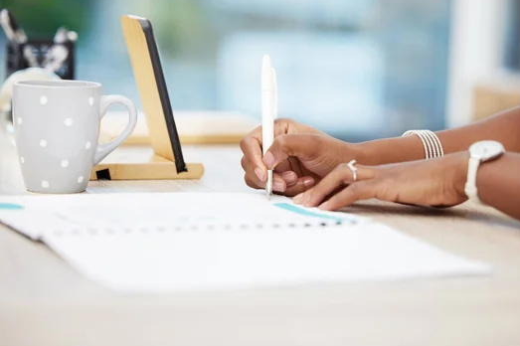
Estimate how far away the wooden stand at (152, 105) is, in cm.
152.6
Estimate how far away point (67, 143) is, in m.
1.372
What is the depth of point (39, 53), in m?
2.284
